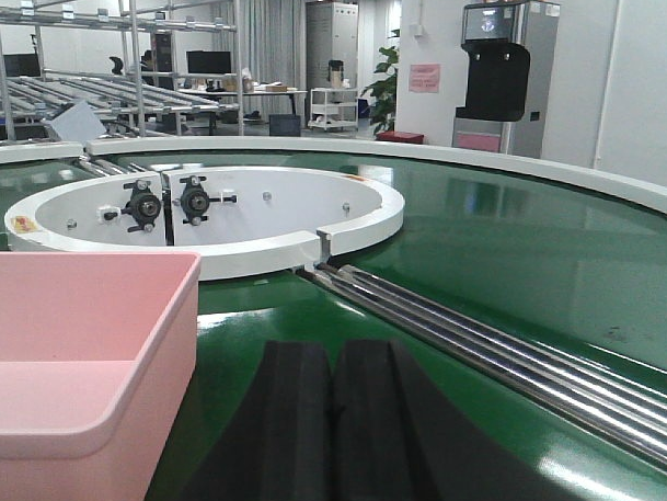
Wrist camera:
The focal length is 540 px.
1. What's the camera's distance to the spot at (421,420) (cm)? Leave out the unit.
8.8
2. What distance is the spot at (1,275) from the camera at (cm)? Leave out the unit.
46.2
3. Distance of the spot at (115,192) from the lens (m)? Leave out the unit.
1.030
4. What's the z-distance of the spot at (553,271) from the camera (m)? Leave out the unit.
0.728
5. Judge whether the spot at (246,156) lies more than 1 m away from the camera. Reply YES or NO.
YES
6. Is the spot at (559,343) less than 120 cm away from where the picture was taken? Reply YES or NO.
YES
